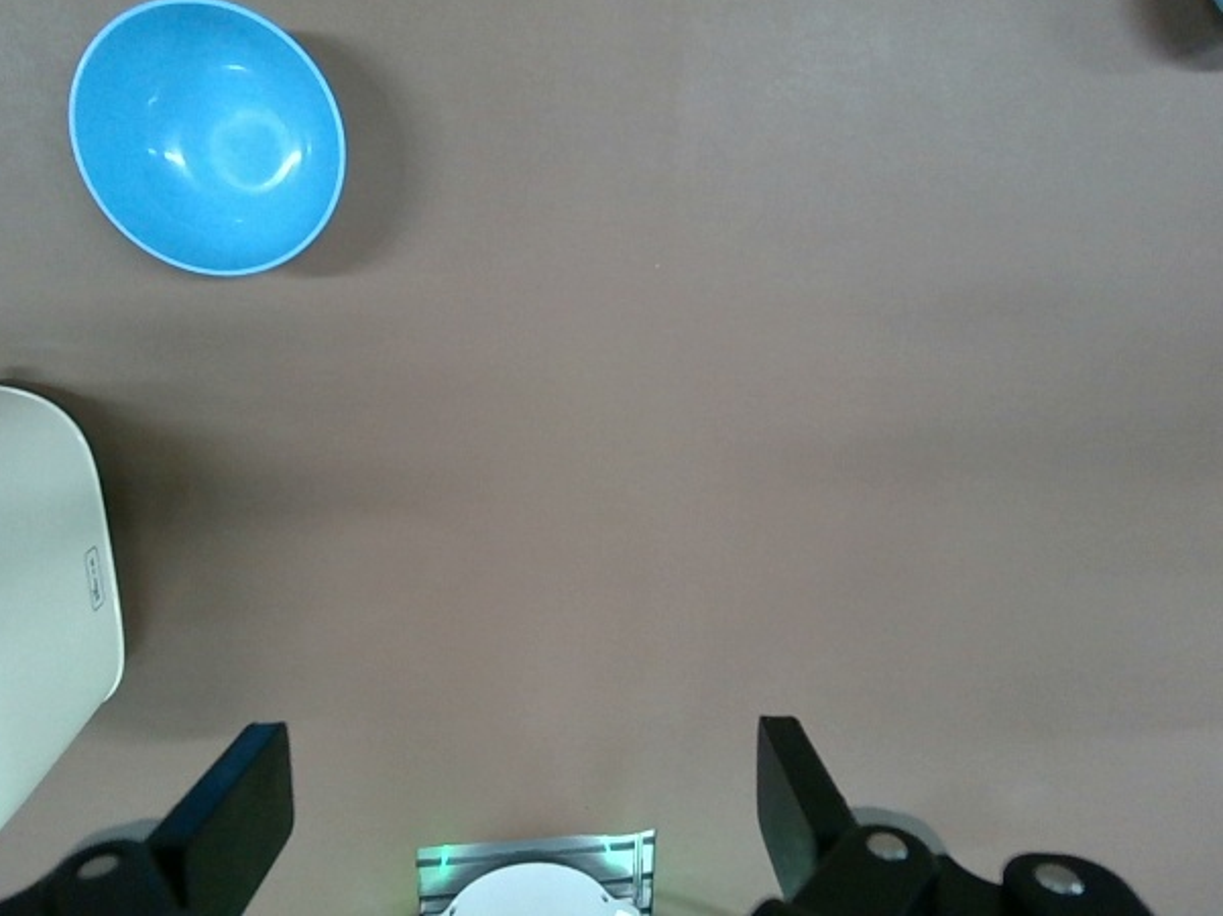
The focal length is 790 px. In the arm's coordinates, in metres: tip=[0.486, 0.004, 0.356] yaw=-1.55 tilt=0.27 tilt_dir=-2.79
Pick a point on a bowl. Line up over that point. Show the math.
Bowl: pixel (208, 137)
Where the gripper would land: (509, 346)
Gap right in the image ≈ -0.163 m
Gap up in the image ≈ 0.129 m
Image right, in the arm's axes = (cos(yaw), sin(yaw)) = (cos(-1.55), sin(-1.55)) = (0.021, -1.000)
Image up, in the arm's axes = (-sin(yaw), cos(yaw)) = (1.000, 0.021)
Move = gap right × image right + gap up × image up = -0.163 × (0.021, -1.000) + 0.129 × (1.000, 0.021) = (0.126, 0.166) m
New position = tip + move = (0.486, 0.004) + (0.126, 0.166) = (0.612, 0.170) m
Distance to move = √(0.126² + 0.166²) = 0.208 m
Lined up before moving (within 0.02 m)? 0.208 ≥ 0.02, so no
